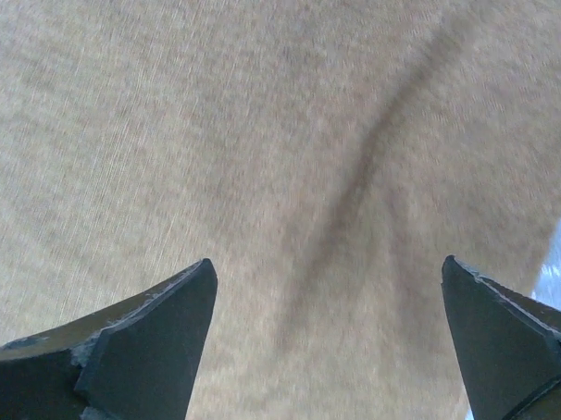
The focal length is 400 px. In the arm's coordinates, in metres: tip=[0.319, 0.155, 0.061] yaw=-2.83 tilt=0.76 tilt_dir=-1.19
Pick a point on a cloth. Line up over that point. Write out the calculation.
Cloth: pixel (321, 142)
Spot straight below the gripper: (336, 242)
Error right in the image: about -0.007 m
Error up in the image: about 0.050 m
Image right, in the arm's axes = (cos(yaw), sin(yaw)) = (cos(-2.83), sin(-2.83)) = (-0.952, -0.307)
Image up, in the arm's axes = (-sin(yaw), cos(yaw)) = (0.307, -0.952)
Move = error right * image right + error up * image up = -0.007 * (-0.952, -0.307) + 0.050 * (0.307, -0.952) = (0.022, -0.045) m
New position = tip + move = (0.319, 0.155) + (0.022, -0.045) = (0.341, 0.110) m
Length of the move = sqrt(0.022^2 + (-0.045)^2) = 0.050 m
Lined up before moving (within 0.02 m)? 0.050 >= 0.02, so no
